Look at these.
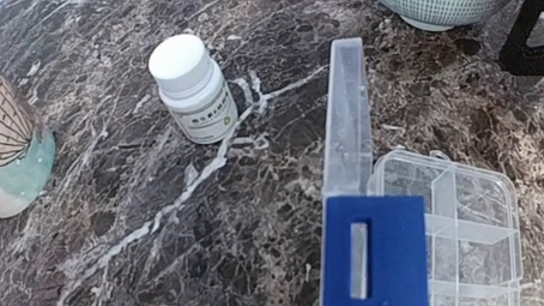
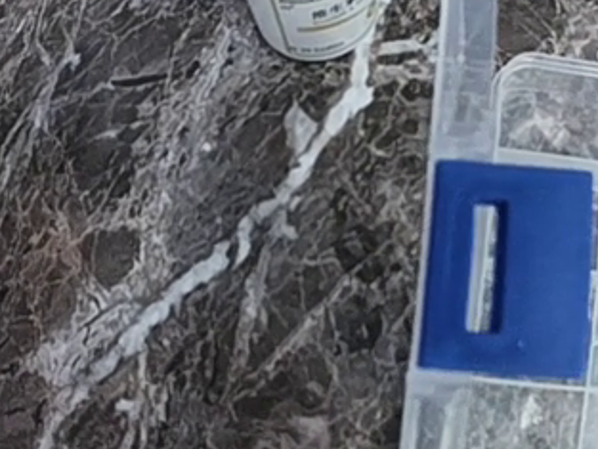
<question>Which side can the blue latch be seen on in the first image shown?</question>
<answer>right</answer>
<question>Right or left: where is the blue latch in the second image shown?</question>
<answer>right</answer>
